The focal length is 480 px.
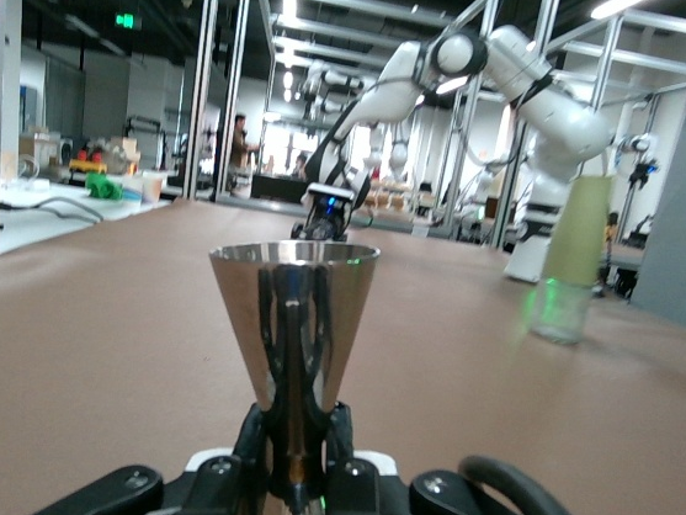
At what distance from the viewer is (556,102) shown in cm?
102.0

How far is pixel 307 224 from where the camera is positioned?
117.7cm

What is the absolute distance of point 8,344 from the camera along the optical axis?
38.6cm

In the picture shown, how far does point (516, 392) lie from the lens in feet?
1.542

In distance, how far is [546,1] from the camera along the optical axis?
1.693m

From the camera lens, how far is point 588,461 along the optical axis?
36.0cm

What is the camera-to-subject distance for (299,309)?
0.387 ft

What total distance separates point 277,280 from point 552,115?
106.2cm

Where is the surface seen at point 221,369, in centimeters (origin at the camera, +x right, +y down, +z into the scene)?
(-10.6, 9.7, 41.0)

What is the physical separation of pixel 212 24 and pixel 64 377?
1.547m

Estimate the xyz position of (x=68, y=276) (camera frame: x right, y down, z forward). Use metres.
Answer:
(-0.349, 0.024, 0.592)

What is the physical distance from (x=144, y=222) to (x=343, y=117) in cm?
53.5

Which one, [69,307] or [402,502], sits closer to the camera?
[402,502]

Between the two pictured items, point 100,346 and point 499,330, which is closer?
point 100,346

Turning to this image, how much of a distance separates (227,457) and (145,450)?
196mm

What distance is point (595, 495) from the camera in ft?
1.039

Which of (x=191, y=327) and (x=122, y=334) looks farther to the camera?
(x=191, y=327)
